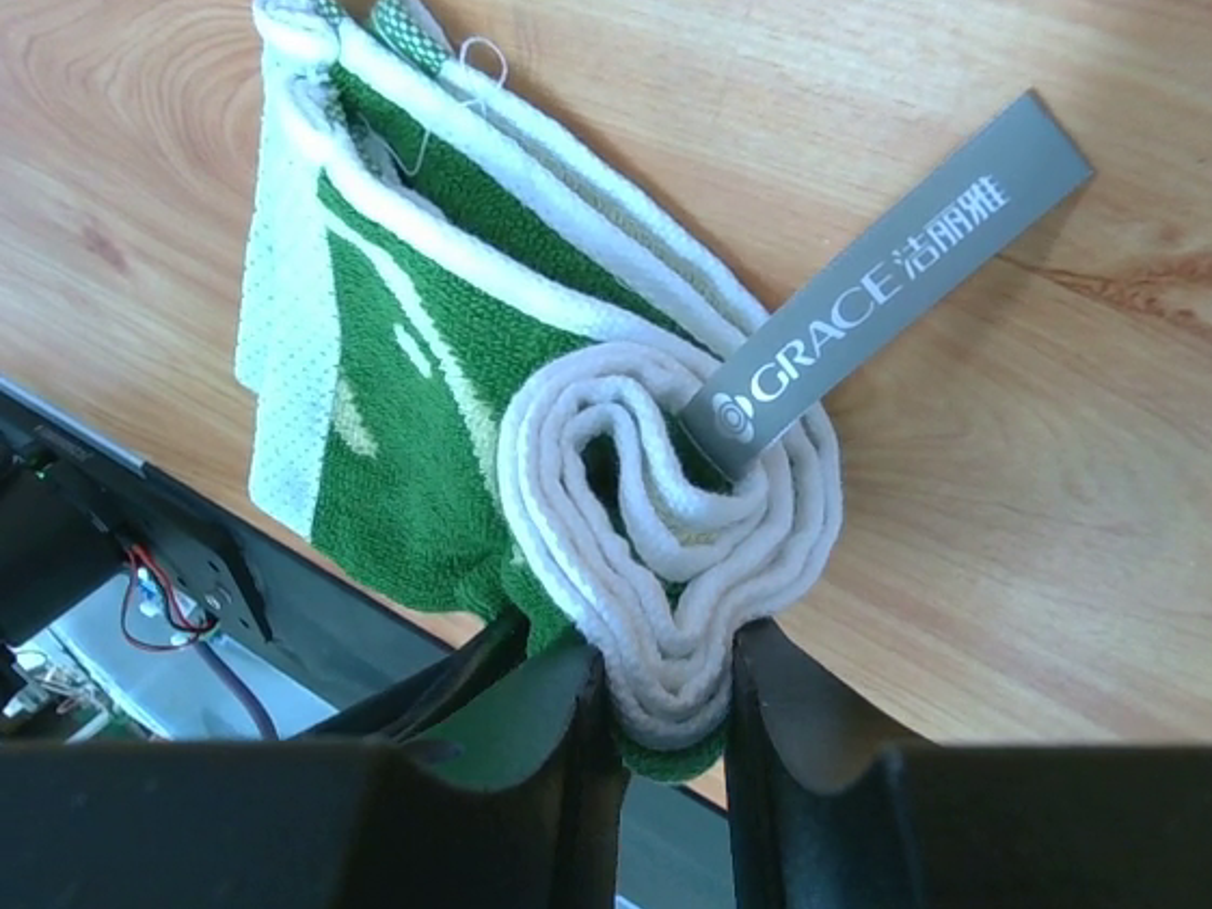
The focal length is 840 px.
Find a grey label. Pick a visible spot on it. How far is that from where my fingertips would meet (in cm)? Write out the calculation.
Where the fingertips would meet: at (675, 592), depth: about 14.9 cm
Grey label: at (1020, 167), depth: about 9.5 cm
Ahead = object depth - fingertip depth = 9.5 - 14.9 = -5.4 cm
Right of the fingertips: about 4.0 cm
Down from the fingertips: about -5.6 cm
Distance = sqrt(ahead^2 + right^2 + down^2) = sqrt((-5.4)^2 + 4.0^2 + (-5.6)^2) = 8.7 cm
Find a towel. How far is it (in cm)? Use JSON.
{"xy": [482, 329], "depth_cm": 13.5}
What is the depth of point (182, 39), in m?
0.16
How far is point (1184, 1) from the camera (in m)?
0.08
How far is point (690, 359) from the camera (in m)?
0.12
